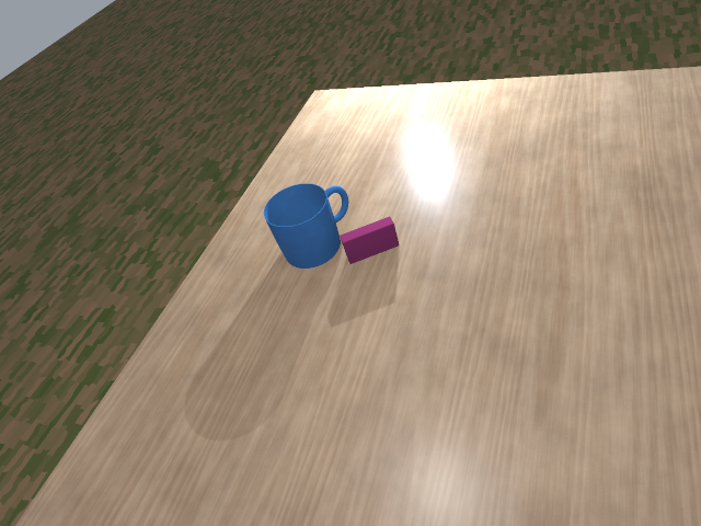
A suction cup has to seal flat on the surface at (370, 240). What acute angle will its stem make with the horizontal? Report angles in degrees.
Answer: 0
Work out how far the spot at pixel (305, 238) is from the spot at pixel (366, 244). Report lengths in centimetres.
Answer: 8
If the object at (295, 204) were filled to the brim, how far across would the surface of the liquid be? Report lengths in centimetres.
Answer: 9
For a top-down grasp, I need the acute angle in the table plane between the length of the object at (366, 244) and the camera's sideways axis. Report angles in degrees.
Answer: 16
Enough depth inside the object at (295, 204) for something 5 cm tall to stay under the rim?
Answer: yes
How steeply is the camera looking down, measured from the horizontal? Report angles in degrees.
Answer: 44
